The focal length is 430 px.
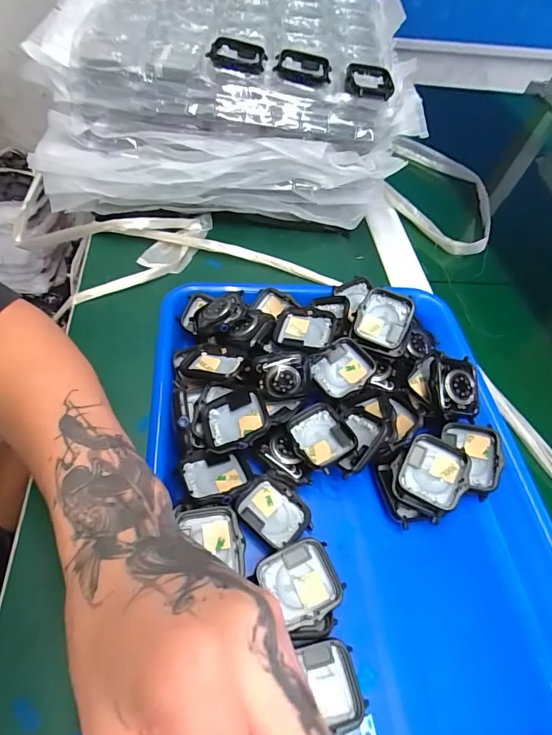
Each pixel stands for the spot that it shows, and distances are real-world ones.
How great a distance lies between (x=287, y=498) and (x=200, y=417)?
7.9 cm

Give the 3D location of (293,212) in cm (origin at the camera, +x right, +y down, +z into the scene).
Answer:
(1.8, -16.3, 43.6)

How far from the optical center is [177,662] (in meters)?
0.126

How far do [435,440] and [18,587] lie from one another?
269 mm

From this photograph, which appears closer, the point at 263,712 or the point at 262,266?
the point at 263,712

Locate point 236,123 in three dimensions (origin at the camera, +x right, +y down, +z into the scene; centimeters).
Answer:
(-3.5, -21.9, 36.2)

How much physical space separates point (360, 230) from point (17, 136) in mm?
1389

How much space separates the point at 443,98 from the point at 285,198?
60.4 centimetres

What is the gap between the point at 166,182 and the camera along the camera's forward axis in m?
0.388

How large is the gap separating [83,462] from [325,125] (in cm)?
33.2

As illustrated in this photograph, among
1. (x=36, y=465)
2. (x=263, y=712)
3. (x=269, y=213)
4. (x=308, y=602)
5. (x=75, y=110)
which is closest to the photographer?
(x=263, y=712)

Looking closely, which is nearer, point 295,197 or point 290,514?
point 290,514

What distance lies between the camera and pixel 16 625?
0.763ft

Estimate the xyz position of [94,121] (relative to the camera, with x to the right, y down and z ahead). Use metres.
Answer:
(-0.167, -0.226, 0.361)

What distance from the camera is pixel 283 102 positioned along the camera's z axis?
0.347 metres

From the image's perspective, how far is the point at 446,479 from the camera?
29.8cm

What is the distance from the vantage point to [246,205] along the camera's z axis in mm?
426

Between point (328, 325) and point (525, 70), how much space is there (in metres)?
1.423

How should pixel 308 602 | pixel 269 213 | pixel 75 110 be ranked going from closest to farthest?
1. pixel 308 602
2. pixel 75 110
3. pixel 269 213

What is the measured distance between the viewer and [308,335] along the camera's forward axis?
320 mm

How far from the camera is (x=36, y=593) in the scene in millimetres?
236

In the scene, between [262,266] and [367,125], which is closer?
[367,125]

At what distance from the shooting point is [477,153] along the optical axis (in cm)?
92.2
